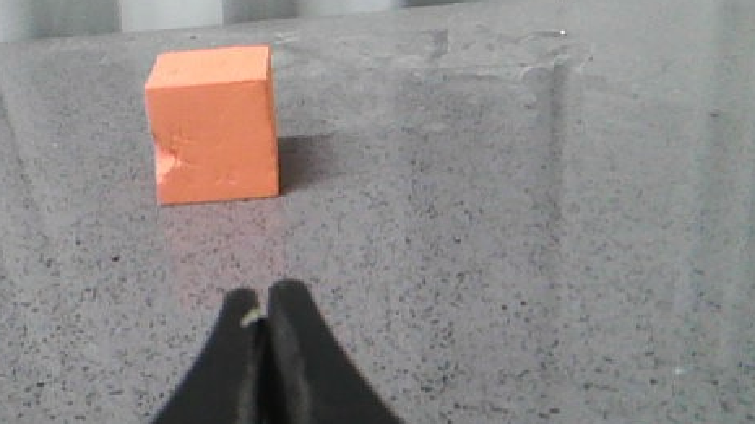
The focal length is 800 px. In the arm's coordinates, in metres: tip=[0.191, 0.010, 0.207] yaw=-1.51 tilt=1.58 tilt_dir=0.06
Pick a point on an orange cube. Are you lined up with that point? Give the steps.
Orange cube: pixel (208, 96)
Going straight down, the gripper lands: below the picture
Offset right in the picture ~ -0.035 m
Offset up in the picture ~ 0.261 m
Picture right, in the arm's axes = (cos(yaw), sin(yaw)) = (cos(-1.51), sin(-1.51)) = (0.061, -0.998)
Picture up, in the arm's axes = (-sin(yaw), cos(yaw)) = (0.998, 0.061)
Move = offset right * picture right + offset up * picture up = -0.035 * (0.061, -0.998) + 0.261 * (0.998, 0.061) = (0.258, 0.051) m
New position = tip + move = (0.191, 0.010) + (0.258, 0.051) = (0.449, 0.061) m
Distance to move = sqrt(0.258**2 + 0.051**2) = 0.263 m
Lined up (within 0.02 m)? 0.263 >= 0.02, so no
